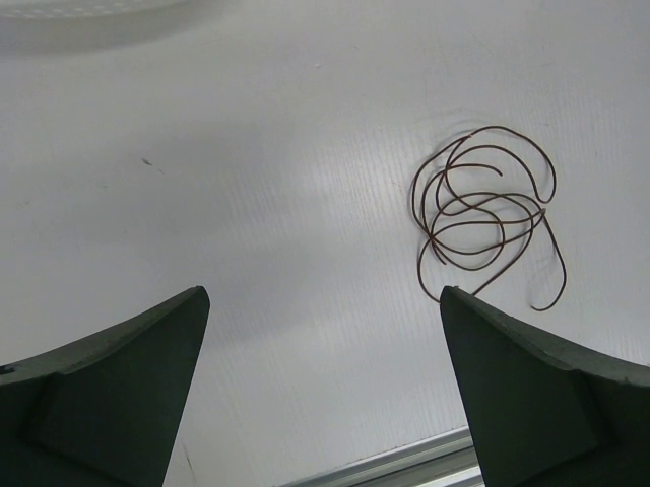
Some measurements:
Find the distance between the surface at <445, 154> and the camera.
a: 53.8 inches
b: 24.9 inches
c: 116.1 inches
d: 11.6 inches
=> d
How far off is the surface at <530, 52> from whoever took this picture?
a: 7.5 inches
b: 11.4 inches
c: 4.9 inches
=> b
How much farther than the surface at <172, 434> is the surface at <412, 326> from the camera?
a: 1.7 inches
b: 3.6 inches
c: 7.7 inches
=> c
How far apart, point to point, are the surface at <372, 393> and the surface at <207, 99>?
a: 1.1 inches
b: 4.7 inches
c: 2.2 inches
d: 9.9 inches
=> d
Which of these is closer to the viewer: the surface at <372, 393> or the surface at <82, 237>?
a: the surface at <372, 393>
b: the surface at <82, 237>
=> b
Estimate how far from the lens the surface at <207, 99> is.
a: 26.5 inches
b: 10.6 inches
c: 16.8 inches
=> b
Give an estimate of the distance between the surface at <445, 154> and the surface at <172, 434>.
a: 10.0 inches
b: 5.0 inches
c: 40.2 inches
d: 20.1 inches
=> a
